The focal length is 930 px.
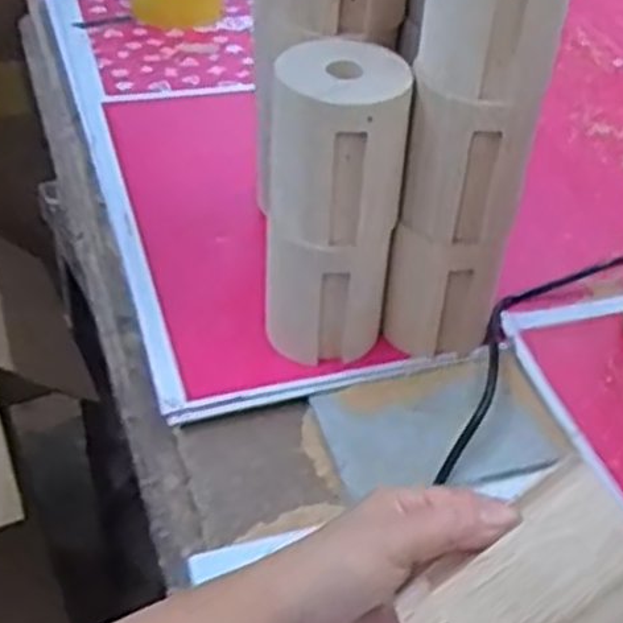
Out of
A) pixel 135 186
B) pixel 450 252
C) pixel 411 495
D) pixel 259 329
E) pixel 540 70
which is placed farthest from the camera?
pixel 135 186

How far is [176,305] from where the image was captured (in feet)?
2.198

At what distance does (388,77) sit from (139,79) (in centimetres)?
48.1

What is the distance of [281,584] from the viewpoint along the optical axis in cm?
38.1

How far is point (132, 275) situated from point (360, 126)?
9.70 inches

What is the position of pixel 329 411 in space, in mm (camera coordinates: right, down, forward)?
(12, 66, 613)

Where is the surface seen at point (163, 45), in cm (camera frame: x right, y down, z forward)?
(-15.5, -28.2, 101.8)

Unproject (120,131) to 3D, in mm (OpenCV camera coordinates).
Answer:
(-171, -164, 877)

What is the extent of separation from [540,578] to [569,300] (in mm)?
383

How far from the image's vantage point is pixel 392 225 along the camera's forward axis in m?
0.583

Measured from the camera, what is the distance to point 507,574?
0.356m

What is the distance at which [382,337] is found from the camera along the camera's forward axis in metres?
0.647

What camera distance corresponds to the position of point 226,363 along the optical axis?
2.058 ft

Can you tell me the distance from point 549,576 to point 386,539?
71 mm

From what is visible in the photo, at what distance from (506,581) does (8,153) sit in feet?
3.628

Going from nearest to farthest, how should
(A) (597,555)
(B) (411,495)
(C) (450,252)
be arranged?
1. (A) (597,555)
2. (B) (411,495)
3. (C) (450,252)

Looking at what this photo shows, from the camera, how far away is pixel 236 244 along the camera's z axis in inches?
28.45

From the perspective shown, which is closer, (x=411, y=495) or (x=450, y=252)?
(x=411, y=495)

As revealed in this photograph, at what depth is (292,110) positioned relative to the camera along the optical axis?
541 mm

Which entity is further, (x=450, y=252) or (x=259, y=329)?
(x=259, y=329)

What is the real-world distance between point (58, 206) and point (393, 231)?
40.7 centimetres

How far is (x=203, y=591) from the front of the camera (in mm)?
386

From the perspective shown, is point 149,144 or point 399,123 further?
point 149,144
